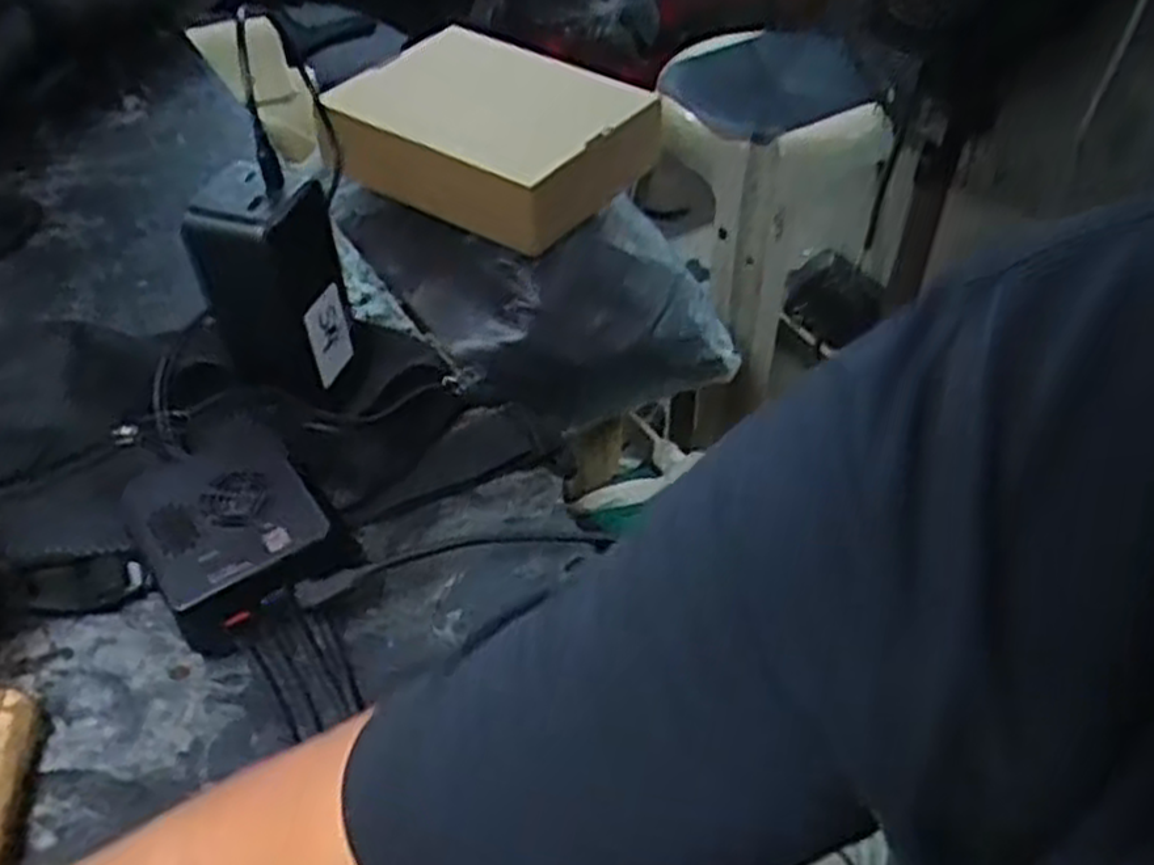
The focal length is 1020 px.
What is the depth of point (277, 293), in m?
0.49
